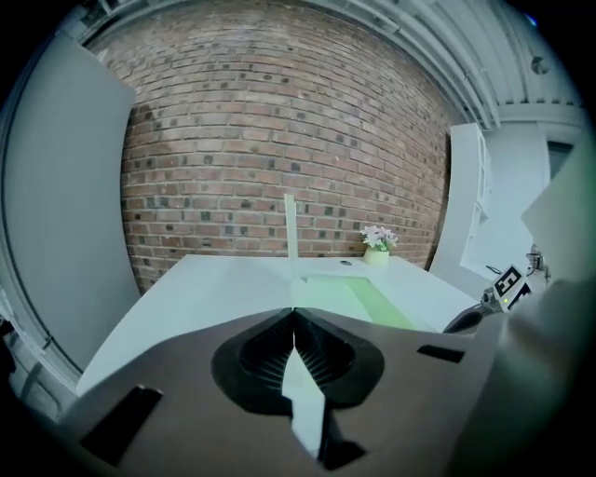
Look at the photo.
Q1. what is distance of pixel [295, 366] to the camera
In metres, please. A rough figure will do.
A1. 0.20 metres.

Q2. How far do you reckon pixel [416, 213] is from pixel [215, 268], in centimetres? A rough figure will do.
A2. 126 centimetres.

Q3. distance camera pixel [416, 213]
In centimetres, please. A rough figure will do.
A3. 83 centimetres.

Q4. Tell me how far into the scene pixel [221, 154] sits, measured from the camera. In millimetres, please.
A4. 484 millimetres.

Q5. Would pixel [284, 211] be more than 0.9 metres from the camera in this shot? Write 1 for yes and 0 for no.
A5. 0

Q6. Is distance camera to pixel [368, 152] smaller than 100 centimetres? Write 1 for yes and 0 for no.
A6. 1

